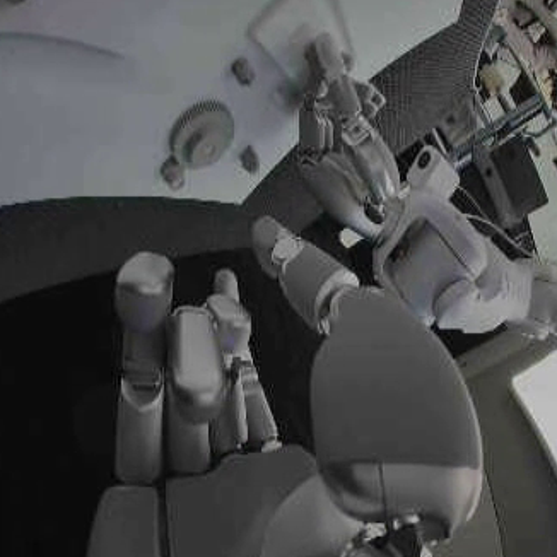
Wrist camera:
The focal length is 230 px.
- Depth reading at the spot at x=274, y=110 in centimeters?
- 23 centimeters
- What is the distance between the spot at x=149, y=139 and the spot at x=465, y=359, measured point to point in centimeters?
- 302 centimeters
- From where this photo was taken, how far away is the spot at x=132, y=180 in centimeters?
- 19 centimeters
- Looking at this photo, is the spot at x=175, y=113 farther from the camera than the spot at x=122, y=125? (Y/N)
- Y
- How far is the spot at x=465, y=359 from me, looking through this camera in centimeters?
- 204 centimeters
- checking depth order, the spot at x=205, y=168 or the spot at x=149, y=139 nearer the camera?
- the spot at x=149, y=139
- what's the real distance the spot at x=205, y=168 to the spot at x=132, y=180
Measure in centimeters.
- 8 centimeters
